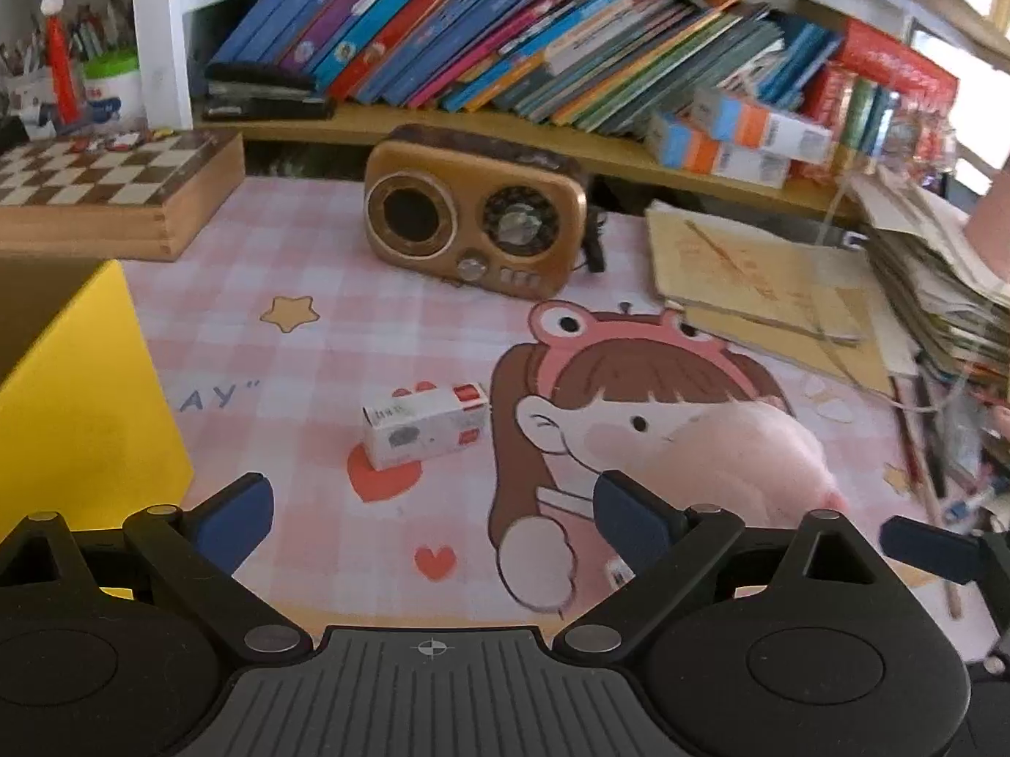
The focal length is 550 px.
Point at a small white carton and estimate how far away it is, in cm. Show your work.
Position in the image: (426, 427)
Edge pixels: (363, 437), (488, 410)
Apparent size = √((488 − 363)² + (437 − 410)²) = 128 px
Real size ≈ 5.7 cm
Depth = focal length × real size / apparent size = 550 × 5.7 / 128 = 24.5 cm
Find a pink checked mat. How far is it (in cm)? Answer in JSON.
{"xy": [316, 354], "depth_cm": 30.0}
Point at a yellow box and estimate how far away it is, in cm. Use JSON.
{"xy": [67, 427], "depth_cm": 13.7}
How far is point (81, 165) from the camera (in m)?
0.38
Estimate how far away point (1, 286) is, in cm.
16.2
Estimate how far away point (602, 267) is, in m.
0.36
